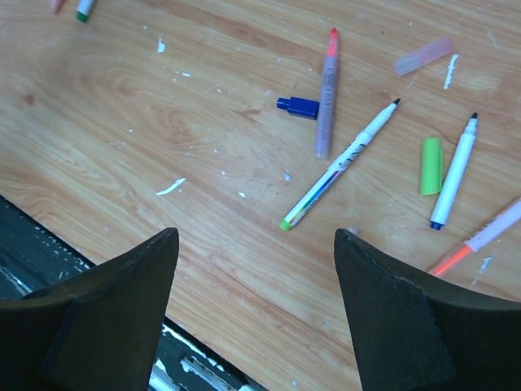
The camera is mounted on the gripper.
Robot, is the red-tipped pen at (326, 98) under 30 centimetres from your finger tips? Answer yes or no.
Yes.
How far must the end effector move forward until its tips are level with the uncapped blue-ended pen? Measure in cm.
About 7.2 centimetres.
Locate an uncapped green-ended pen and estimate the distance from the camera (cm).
(341, 164), 24.5 centimetres
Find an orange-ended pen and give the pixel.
(481, 244)
